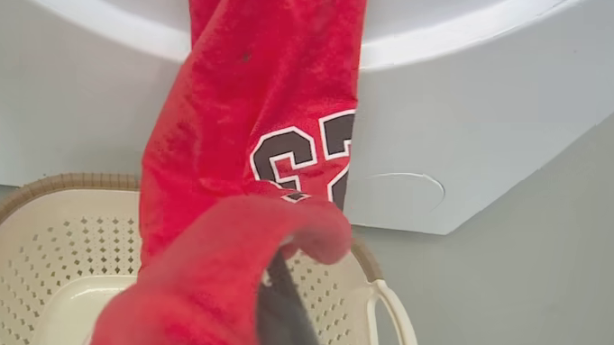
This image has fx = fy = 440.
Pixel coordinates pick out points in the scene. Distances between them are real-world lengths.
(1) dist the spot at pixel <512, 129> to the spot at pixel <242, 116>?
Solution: 23.0 centimetres.
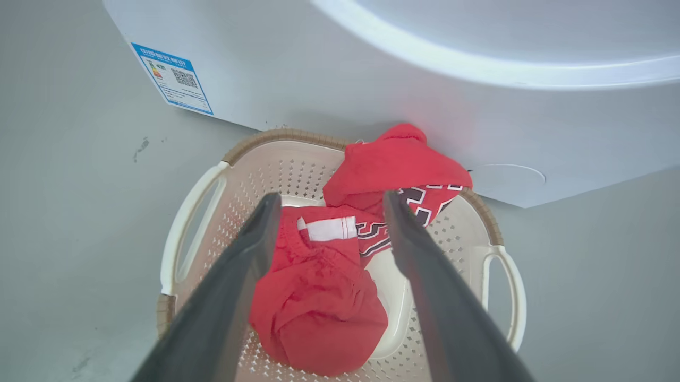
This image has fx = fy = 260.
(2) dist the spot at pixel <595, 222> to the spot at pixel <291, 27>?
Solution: 65.5 centimetres.
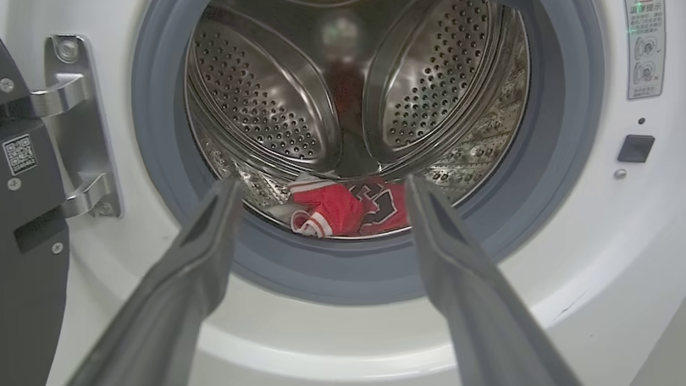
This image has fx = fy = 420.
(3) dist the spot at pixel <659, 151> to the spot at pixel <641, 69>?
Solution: 7.3 centimetres.
